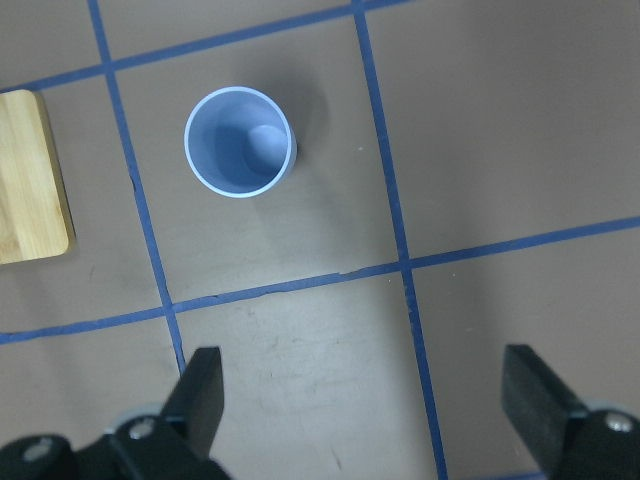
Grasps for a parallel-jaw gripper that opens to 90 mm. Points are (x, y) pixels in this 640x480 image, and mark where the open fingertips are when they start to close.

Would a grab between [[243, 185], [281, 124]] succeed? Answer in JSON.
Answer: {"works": false, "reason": "too_narrow"}

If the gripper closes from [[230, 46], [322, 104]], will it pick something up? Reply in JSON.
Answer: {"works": false, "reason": "misses"}

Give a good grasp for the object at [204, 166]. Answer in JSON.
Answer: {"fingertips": [[231, 199], [255, 86]]}

